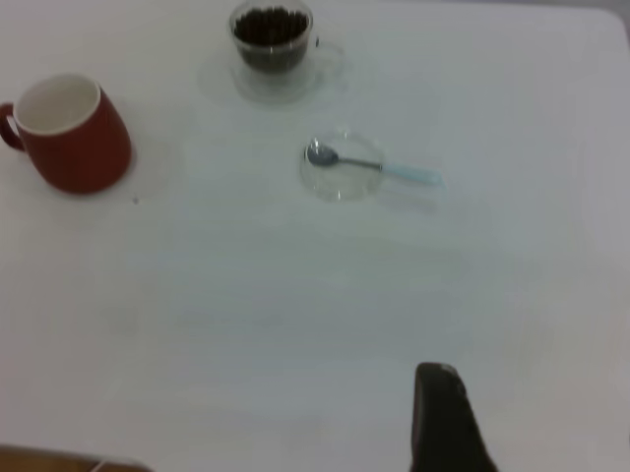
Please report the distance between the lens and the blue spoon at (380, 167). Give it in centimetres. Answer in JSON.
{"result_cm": 59.8}

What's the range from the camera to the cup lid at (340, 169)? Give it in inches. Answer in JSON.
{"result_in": 23.6}

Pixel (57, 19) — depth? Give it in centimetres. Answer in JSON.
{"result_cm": 73.1}

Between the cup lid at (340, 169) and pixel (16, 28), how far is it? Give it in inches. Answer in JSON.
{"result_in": 17.4}

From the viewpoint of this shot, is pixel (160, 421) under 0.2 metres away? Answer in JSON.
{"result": false}

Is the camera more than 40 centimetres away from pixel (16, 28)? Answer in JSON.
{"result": true}

